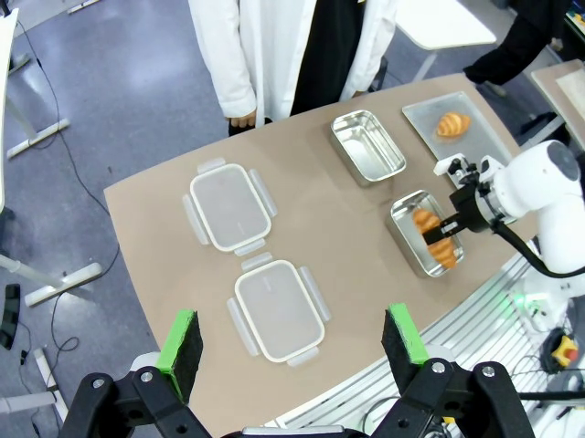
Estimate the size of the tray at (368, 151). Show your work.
Real size ≈ 18.5 cm
Opposite edges: (345, 115), (386, 178)
Size in pixels = √((386 − 345)² + (178 − 115)²) = 75 px
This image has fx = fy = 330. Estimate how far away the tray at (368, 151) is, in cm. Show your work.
Depth = focal length × real size / size in pixels = 330 × 18.5 / 75 = 81.4 cm
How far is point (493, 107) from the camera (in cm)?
226.9
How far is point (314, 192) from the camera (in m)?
0.741
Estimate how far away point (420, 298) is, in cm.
68.8
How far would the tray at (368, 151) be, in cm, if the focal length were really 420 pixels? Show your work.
Depth = focal length × real size / size in pixels = 420 × 18.5 / 75 = 103.6 cm
